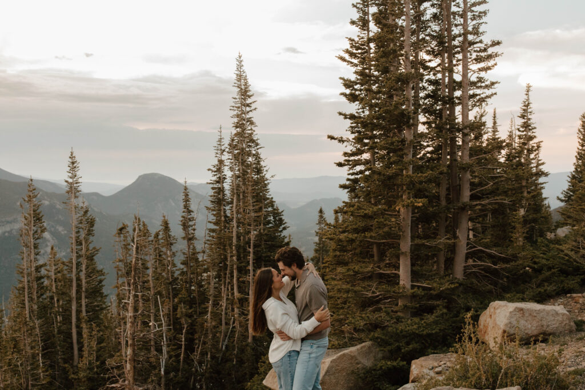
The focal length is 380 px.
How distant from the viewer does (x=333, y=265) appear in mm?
20078

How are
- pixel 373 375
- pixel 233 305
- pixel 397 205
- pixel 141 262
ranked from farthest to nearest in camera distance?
pixel 233 305
pixel 141 262
pixel 397 205
pixel 373 375

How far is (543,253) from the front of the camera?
19.6m

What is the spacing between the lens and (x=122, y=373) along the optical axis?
28.0 metres

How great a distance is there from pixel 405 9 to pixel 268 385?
1712 centimetres

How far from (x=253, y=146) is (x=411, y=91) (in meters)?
19.2

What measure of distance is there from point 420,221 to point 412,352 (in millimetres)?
6991

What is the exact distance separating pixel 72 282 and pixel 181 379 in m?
19.1

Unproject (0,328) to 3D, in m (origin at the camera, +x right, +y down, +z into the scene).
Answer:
(-38.40, 17.53, 50.41)

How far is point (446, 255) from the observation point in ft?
67.5

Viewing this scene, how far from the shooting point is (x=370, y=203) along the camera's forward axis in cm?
1880

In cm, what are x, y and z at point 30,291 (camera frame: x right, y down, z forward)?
(-2741, 1010, 4006)

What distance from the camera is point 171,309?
120 ft

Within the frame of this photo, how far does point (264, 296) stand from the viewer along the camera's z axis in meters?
4.63

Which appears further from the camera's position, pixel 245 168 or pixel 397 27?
pixel 245 168

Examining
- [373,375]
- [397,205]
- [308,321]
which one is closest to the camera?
[308,321]

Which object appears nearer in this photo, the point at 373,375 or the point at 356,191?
the point at 373,375

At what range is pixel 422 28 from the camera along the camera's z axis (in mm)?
21219

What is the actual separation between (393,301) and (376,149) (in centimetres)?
742

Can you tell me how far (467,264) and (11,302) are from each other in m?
71.9

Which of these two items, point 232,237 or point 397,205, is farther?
point 232,237

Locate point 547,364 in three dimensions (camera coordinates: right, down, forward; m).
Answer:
(4.11, 2.73, 6.19)

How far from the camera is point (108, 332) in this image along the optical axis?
40.1m
